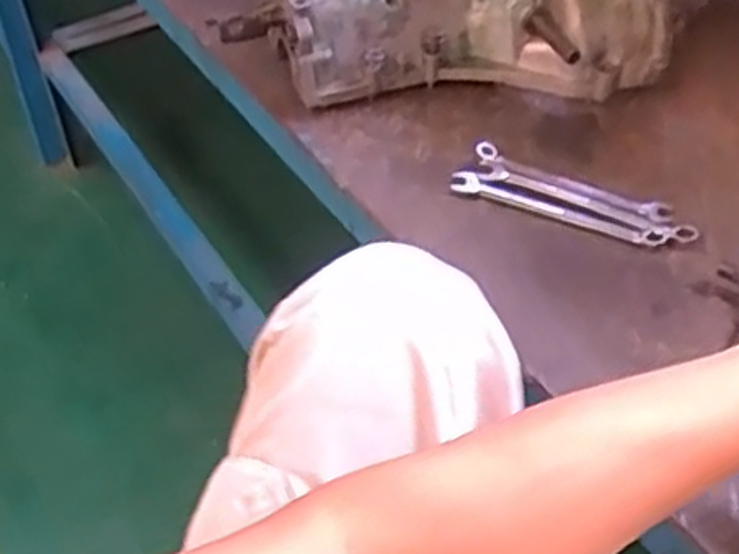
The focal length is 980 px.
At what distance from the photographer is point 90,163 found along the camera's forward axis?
181.7 cm

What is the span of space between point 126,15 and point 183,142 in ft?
0.847

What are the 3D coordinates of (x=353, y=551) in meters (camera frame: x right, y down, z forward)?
(-0.006, 0.097, 0.345)

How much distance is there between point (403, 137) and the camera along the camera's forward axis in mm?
782

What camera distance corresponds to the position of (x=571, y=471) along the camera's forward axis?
374mm

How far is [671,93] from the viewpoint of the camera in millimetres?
831

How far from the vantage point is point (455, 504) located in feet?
1.167

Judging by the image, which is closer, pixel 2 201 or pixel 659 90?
pixel 659 90

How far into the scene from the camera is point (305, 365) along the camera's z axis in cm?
49.6

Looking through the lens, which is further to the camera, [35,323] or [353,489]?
[35,323]

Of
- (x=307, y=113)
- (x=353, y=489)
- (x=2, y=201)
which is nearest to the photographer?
(x=353, y=489)

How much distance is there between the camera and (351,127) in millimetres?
787

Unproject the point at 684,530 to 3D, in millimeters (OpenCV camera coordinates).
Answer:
(169, 136, 523)

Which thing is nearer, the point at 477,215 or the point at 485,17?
the point at 477,215

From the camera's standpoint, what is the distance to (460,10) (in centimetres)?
80.6

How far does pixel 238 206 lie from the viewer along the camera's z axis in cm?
191.4

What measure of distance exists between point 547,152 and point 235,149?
3.857 feet

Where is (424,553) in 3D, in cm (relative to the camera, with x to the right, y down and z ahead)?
(2.0, 9.9, 34.9)

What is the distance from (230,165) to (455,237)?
1.256 m

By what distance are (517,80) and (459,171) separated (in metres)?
0.127

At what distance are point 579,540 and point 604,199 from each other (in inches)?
15.55

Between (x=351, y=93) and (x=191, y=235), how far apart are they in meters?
0.578

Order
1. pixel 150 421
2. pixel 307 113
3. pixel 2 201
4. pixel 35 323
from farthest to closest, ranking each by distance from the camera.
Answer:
pixel 2 201 → pixel 35 323 → pixel 150 421 → pixel 307 113
